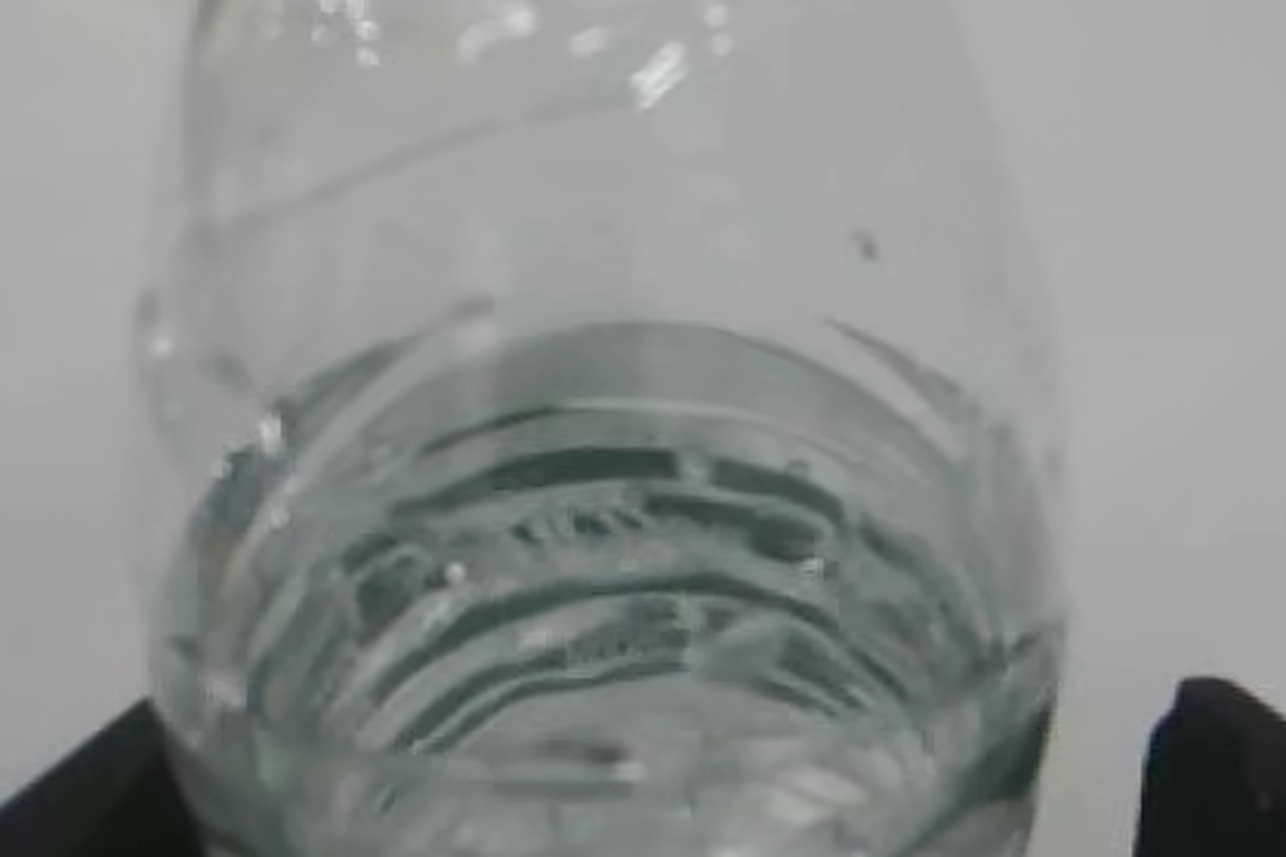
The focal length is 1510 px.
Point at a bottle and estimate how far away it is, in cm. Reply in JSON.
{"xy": [516, 168], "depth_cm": 34.2}
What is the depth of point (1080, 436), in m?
0.262
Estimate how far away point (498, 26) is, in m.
0.395
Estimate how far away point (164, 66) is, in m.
0.389
